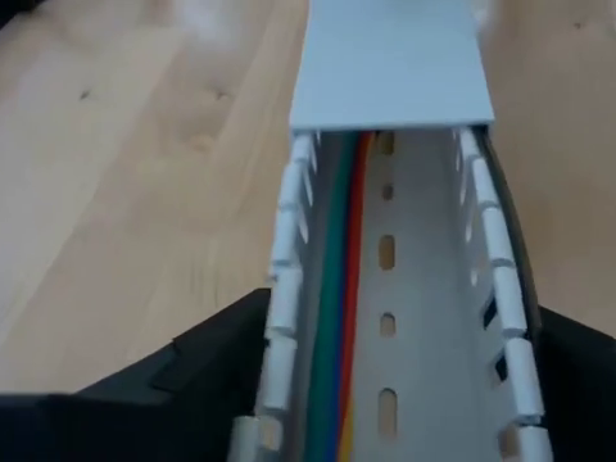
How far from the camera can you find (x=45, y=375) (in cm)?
13.3

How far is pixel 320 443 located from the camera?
101 mm

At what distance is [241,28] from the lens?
0.757 feet

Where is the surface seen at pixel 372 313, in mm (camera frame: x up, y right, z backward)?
(-24, 19, -119)

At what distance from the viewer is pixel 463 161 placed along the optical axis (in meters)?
0.10

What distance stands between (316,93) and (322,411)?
84 mm

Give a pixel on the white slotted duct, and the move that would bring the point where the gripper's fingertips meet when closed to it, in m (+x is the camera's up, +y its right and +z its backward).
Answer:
(389, 244), offset (0.016, 0.006, -0.023)

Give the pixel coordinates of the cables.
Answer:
[345, 282]

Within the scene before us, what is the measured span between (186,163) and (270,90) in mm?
53

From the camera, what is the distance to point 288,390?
7.8 cm

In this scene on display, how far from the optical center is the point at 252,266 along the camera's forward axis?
0.14 m

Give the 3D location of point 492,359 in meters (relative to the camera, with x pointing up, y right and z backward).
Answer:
(-0.028, 0.040, -0.087)

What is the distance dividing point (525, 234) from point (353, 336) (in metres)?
0.07

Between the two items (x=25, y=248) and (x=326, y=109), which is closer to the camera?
(x=326, y=109)

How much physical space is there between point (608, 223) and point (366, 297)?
8.5cm

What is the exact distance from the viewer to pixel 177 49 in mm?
229

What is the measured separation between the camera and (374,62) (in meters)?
0.12

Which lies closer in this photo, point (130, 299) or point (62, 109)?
point (130, 299)

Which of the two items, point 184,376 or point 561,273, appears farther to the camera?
point 561,273
